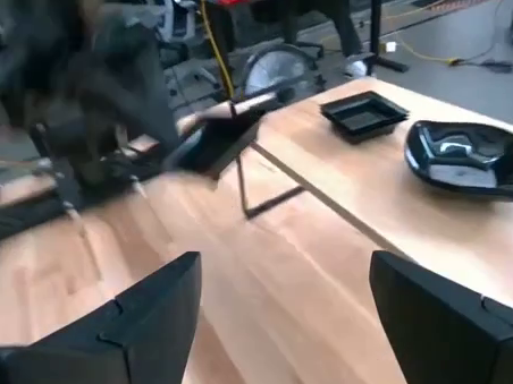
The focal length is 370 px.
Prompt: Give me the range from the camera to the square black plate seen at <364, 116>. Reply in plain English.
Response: The square black plate seen at <364, 116> sits 14.2 in from the camera.

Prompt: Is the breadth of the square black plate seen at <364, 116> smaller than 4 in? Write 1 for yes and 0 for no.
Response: 1

